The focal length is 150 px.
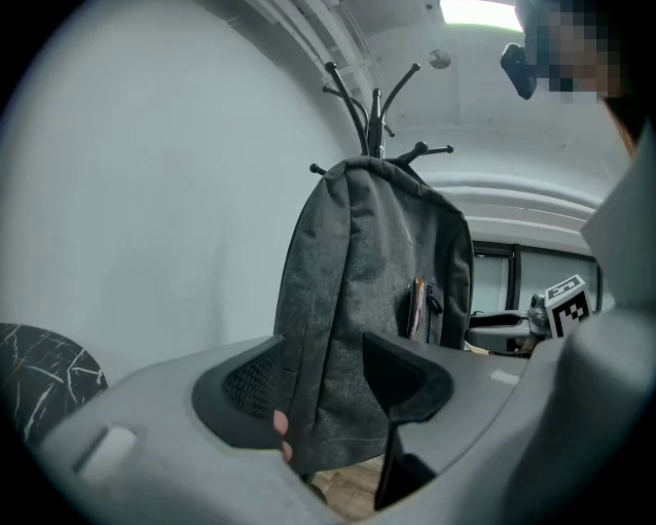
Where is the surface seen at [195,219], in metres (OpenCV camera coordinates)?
(-0.601, -0.192, 0.566)

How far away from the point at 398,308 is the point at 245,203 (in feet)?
2.940

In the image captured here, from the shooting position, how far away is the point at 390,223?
0.185 metres

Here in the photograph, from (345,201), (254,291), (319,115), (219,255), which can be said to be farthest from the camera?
(319,115)

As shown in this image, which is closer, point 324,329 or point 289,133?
point 324,329

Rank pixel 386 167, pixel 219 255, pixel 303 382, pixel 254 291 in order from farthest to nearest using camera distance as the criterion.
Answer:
pixel 254 291 > pixel 219 255 > pixel 386 167 > pixel 303 382

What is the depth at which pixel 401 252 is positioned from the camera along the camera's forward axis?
18.7cm

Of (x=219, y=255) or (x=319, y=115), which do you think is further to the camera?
(x=319, y=115)

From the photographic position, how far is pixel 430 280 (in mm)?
224

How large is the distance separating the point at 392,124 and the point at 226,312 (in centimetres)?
258.7

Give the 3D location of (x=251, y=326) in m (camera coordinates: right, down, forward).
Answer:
(-0.462, 0.390, 0.845)

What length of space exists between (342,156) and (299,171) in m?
0.895

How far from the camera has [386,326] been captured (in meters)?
0.152

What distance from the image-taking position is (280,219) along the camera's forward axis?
0.994m

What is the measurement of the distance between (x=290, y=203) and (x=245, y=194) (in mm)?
357

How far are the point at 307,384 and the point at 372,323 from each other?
0.279ft

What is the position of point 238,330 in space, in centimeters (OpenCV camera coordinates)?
(-51.2, 39.2, 77.3)

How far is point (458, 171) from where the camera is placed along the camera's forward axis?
3.948 feet

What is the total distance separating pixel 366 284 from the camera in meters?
0.159

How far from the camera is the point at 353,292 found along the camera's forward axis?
0.152 metres

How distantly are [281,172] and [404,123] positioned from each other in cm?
196.3

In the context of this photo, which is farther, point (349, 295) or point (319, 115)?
point (319, 115)

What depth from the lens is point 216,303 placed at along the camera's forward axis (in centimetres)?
67.1
